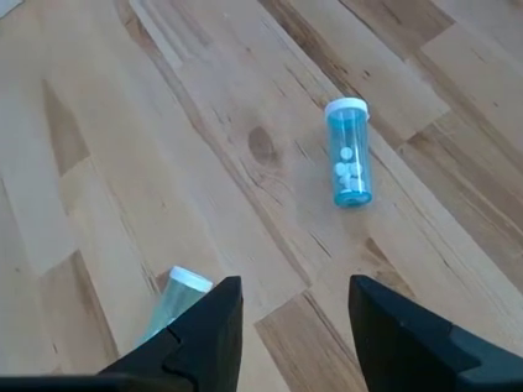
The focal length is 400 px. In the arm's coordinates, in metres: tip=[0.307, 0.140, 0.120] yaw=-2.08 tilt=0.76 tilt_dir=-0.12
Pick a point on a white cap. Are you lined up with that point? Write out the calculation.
White cap: pixel (179, 273)
Spot straight below the gripper: (360, 326)
Gap right in the image ~ -0.101 m
Gap up in the image ~ 0.031 m
Image right, in the arm's axes = (cos(yaw), sin(yaw)) = (cos(-2.08), sin(-2.08)) = (-0.487, -0.873)
Image up, in the arm's axes = (-sin(yaw), cos(yaw)) = (0.873, -0.487)
Move = gap right * image right + gap up * image up = -0.101 * (-0.487, -0.873) + 0.031 * (0.873, -0.487) = (0.076, 0.073) m
Target = tip + move = (0.307, 0.140) + (0.076, 0.073) = (0.383, 0.213) m
Length of the move = sqrt(0.076**2 + 0.073**2) = 0.105 m
Lined up (within 0.02 m)? 0.105 >= 0.02, so no
